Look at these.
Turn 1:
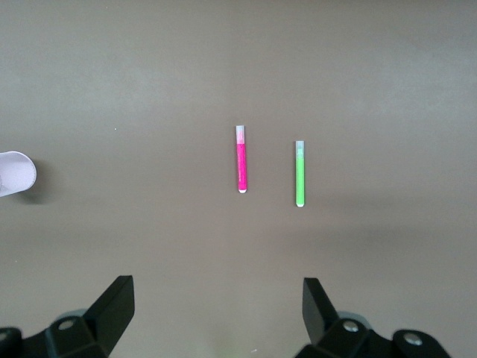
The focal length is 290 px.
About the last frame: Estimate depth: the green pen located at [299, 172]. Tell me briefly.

Somewhere near 57.4 cm.

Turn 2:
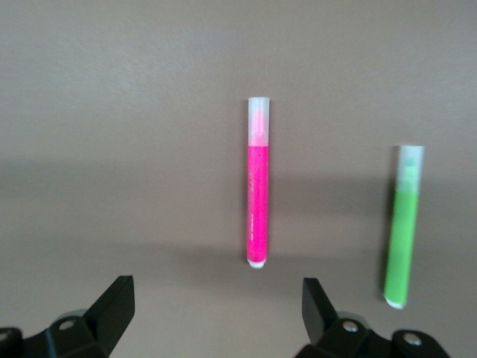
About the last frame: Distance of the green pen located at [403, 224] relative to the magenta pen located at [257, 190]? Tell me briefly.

I'd say 11.7 cm.

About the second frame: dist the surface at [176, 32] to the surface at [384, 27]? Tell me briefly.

15.2 cm

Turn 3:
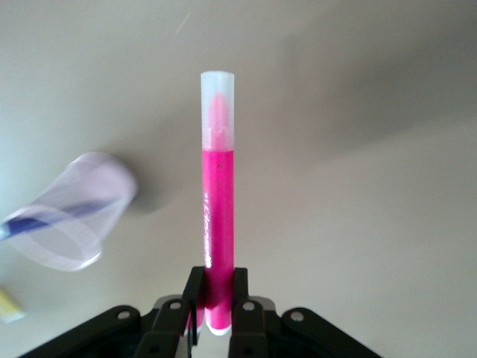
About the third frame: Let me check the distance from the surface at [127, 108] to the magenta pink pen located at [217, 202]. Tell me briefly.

20.3 cm or so.

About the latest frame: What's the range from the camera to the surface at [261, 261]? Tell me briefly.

About 40.4 cm.

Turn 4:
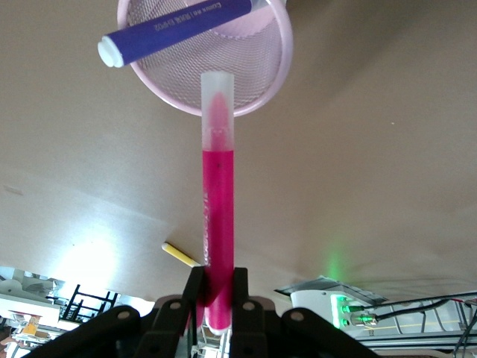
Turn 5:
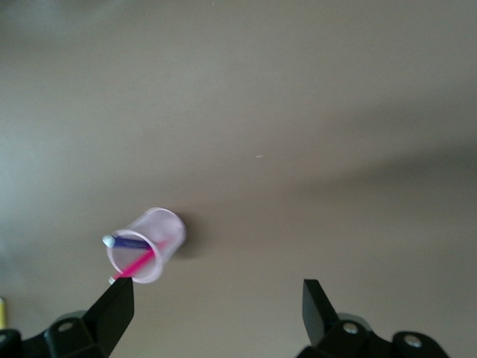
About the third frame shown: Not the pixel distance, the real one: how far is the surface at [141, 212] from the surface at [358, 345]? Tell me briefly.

33.5 cm

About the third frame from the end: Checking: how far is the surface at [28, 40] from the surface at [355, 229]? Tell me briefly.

That's roughly 38.6 cm.

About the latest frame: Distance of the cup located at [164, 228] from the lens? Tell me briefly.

The camera is 45.4 cm from the cup located at [164, 228].

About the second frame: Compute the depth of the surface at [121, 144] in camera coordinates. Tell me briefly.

The depth is 22.6 cm.

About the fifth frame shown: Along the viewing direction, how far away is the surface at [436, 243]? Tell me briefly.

Depth: 42.3 cm.

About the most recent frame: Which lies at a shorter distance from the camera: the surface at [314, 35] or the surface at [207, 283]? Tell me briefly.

Looks like the surface at [314, 35].

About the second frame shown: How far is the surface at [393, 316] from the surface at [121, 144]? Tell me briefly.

It's about 26.8 cm.

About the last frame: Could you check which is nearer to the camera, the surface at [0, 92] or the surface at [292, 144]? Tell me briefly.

Should be the surface at [292, 144].

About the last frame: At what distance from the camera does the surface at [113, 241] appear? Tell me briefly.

The depth is 41.4 cm.

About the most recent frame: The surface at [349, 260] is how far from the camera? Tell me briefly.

About 46.2 cm from the camera.

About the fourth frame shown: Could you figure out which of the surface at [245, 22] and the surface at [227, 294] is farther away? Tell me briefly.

Looks like the surface at [245, 22].

